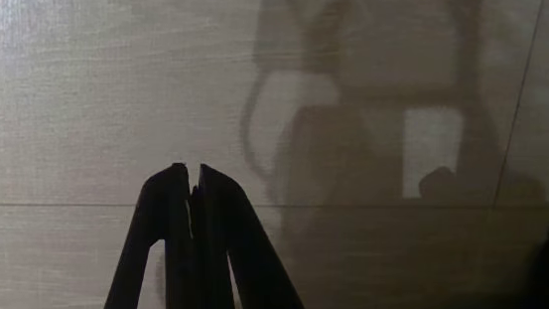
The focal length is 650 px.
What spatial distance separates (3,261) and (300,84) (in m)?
0.262

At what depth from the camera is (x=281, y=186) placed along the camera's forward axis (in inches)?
19.64

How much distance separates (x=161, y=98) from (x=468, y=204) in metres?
0.247

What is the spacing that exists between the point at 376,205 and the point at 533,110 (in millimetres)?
125

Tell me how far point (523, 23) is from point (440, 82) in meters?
0.064

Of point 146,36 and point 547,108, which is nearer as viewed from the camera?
point 146,36

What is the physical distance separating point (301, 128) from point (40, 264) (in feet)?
0.739

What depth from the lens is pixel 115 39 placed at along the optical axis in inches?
17.47

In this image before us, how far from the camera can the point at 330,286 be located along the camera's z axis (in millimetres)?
534

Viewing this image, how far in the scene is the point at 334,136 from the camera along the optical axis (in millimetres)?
495

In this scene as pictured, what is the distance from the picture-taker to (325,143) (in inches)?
19.49

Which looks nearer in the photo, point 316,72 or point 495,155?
point 316,72

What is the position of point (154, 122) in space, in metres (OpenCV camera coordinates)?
(-0.087, -0.024, 0.466)

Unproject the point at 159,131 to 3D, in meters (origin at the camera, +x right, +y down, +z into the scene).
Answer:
(-0.084, -0.017, 0.469)

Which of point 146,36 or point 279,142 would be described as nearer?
point 146,36

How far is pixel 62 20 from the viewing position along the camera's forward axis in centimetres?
43.2

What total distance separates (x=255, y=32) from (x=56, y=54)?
0.454 ft

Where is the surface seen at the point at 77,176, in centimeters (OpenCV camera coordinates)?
(-14.5, 1.5, 46.7)

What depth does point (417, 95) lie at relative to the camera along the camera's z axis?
49.6cm

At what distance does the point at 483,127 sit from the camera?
20.19 inches

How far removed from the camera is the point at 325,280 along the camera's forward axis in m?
0.531
